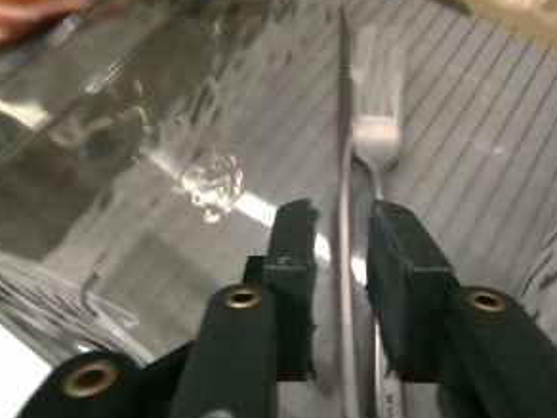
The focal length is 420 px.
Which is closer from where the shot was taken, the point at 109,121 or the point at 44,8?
the point at 109,121

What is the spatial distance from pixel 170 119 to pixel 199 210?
0.158ft

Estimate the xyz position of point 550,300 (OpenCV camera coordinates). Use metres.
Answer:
(0.091, 0.031, 0.134)

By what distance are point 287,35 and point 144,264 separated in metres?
0.129

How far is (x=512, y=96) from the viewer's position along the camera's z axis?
8.03 inches

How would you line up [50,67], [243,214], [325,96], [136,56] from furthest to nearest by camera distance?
[325,96], [243,214], [136,56], [50,67]

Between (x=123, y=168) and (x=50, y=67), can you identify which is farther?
(x=123, y=168)

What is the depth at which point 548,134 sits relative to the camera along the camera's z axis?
194mm

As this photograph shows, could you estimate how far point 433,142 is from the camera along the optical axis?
0.643 feet

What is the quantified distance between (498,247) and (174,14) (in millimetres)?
167

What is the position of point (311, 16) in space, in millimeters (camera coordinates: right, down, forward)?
(18, -101, 215)

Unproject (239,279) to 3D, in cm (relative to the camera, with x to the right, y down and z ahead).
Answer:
(-1.6, 2.9, 17.5)

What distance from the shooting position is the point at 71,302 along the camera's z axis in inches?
6.92

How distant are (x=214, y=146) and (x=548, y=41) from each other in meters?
0.188

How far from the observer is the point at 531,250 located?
0.566ft

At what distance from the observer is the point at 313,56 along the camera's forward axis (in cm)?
21.8

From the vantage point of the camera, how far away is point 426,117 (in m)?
0.202

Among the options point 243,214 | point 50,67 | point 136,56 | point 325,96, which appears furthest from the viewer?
point 325,96

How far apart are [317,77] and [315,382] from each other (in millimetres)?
145

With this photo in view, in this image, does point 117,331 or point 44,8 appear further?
point 44,8

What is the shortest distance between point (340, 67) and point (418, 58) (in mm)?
43

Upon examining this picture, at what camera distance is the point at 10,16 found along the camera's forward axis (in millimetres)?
223

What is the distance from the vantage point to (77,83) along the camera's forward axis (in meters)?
0.148
